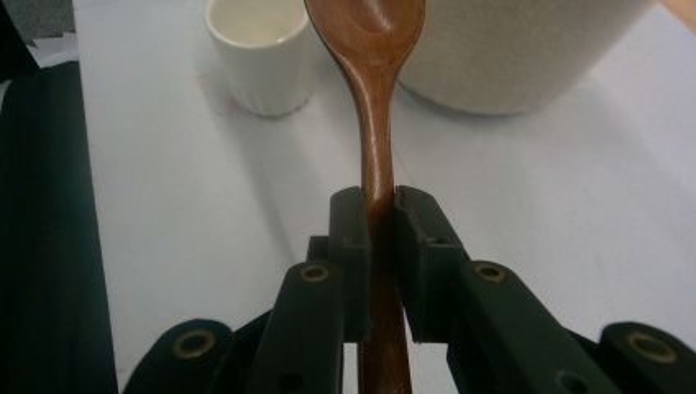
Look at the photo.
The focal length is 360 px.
Operator: From the surface at (632, 156), how far is the handle near (373, 115)? (Unit: inches) Round it.
Robot: 10
Operator: Next, the distance between the surface at (682, 122) and the surface at (526, 117). (Unit: inches) Round it.
Robot: 5
Operator: How much more depth does the surface at (632, 156) have than the handle near (373, 115)? (Unit: inches) Round it.
Robot: 6
Operator: Check whether the surface at (508, 143) lies at a greater depth than the surface at (619, 27).
Robot: Yes.
Operator: For the log: distance between the surface at (38, 132) and the surface at (619, 27)? (Unit: inches) Round it.
Robot: 18
Operator: What distance is the surface at (682, 122) from the camera at? (Unit: inches) Round it.
Robot: 11
